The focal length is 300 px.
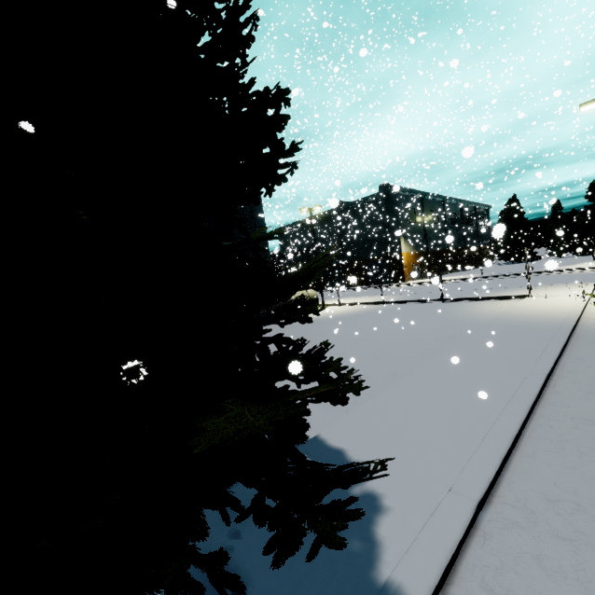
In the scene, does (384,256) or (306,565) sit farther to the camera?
(384,256)

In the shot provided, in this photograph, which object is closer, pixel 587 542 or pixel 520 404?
pixel 587 542

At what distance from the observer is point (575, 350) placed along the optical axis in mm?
8790

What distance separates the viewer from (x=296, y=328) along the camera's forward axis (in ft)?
64.7

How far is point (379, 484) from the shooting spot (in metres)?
4.24

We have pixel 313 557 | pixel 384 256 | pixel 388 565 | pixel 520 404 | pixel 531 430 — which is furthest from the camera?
pixel 384 256

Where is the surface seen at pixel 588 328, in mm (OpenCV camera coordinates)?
(10497, 1121, 10690)

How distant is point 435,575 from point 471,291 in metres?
26.1

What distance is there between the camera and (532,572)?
2957 mm

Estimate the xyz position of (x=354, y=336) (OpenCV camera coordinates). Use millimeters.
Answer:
(2914, 1937, 14937)

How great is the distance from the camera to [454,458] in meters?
4.57

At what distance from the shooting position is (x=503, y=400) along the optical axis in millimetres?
6129

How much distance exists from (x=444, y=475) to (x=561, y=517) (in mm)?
1263

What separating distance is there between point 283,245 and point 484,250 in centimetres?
5386

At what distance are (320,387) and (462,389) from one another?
6234 mm

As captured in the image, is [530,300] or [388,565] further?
[530,300]

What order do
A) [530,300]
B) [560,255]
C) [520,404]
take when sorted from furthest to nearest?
[560,255], [530,300], [520,404]

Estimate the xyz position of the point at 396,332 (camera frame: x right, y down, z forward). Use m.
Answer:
(4.85, 1.69, 14.44)

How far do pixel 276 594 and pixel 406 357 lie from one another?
8.45 metres

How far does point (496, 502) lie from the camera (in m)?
3.85

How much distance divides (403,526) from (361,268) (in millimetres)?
54416

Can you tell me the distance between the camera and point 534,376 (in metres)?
7.01

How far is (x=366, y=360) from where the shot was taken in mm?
10665
